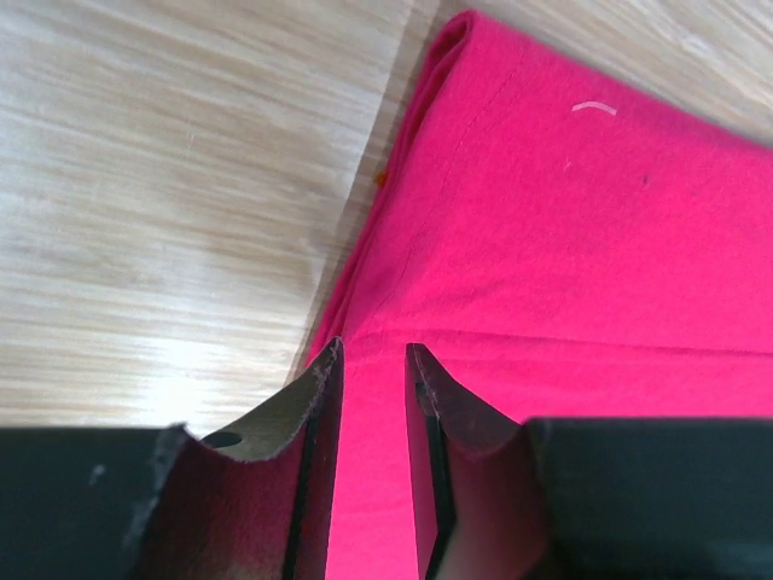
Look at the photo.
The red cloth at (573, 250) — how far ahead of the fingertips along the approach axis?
Around 0.044 metres to go.

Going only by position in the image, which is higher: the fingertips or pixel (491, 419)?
The fingertips are higher in the image.

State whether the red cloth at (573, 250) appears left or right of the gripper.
For the red cloth at (573, 250), it's right.

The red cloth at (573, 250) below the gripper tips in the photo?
No.

